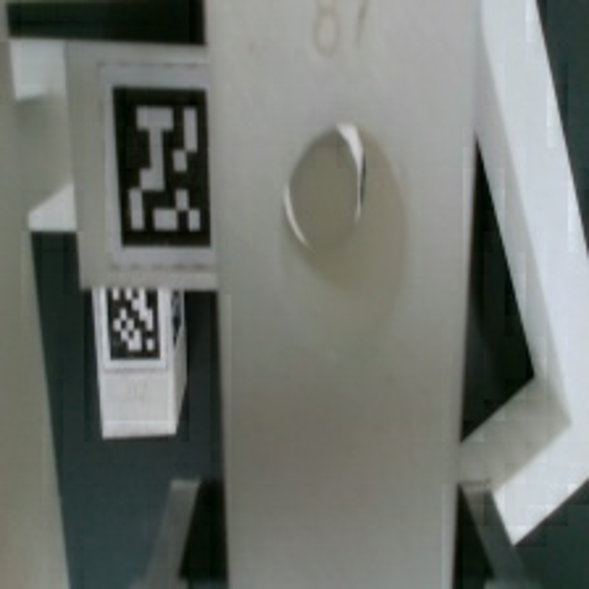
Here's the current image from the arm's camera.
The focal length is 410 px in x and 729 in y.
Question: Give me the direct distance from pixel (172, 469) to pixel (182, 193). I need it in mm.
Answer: Around 143 mm, point to point.

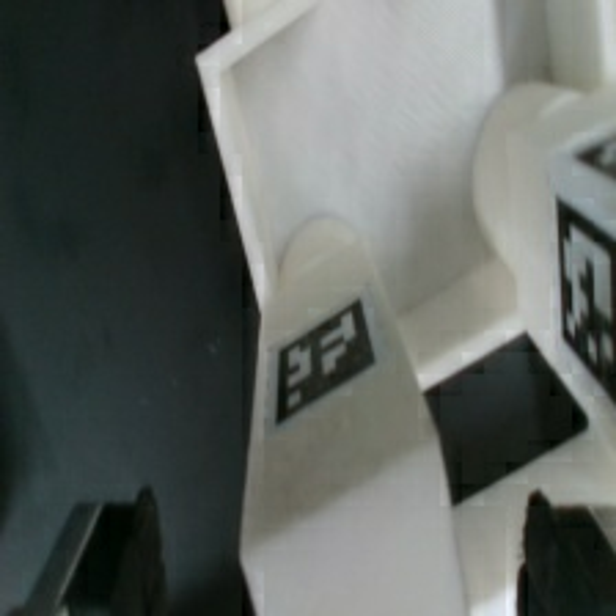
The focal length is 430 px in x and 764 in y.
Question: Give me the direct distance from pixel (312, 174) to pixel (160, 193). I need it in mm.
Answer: Around 50 mm, point to point.

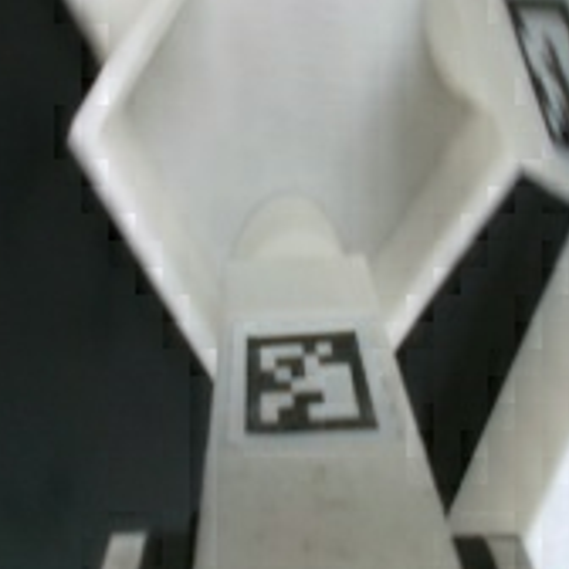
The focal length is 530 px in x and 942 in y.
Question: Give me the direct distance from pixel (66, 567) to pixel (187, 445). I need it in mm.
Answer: Around 43 mm, point to point.

